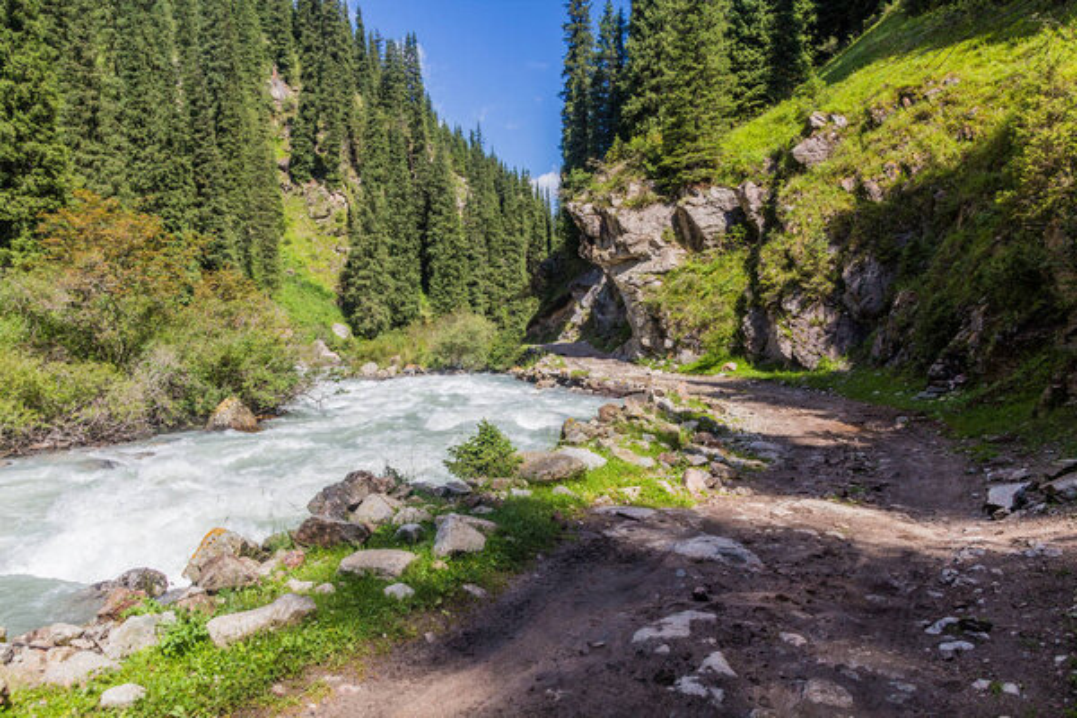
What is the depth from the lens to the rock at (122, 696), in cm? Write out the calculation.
Edges: (98, 702), (146, 691)
Physical size across the line of sight ≈ 37.9 cm
Apparent size = √((146 − 98)² + (702 − 691)²) = 49 px
Focal length ≈ 490 px
Depth = focal length × physical size ÷ apparent size = 490 × 37.9 ÷ 49 = 379.0 cm
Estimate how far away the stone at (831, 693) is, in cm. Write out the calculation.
Edges: (803, 688), (853, 698)
Physical size across the line of sight ≈ 33.8 cm
Apparent size = √((853 − 803)² + (698 − 688)²) = 51 px
Depth = focal length × physical size ÷ apparent size = 490 × 33.8 ÷ 51 = 324.7 cm
